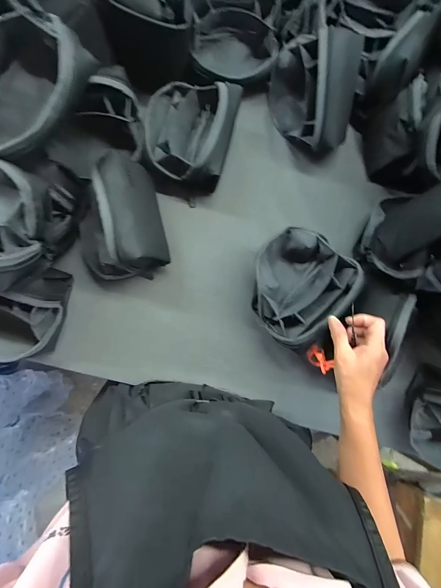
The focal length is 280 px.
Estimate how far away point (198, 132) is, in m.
0.418
